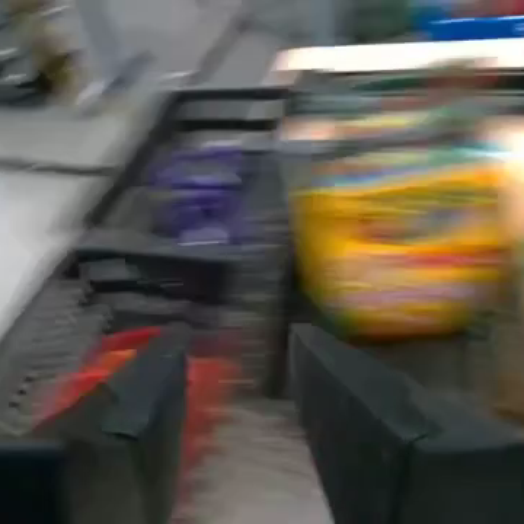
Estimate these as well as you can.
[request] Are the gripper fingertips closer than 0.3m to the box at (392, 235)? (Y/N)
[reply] Y.
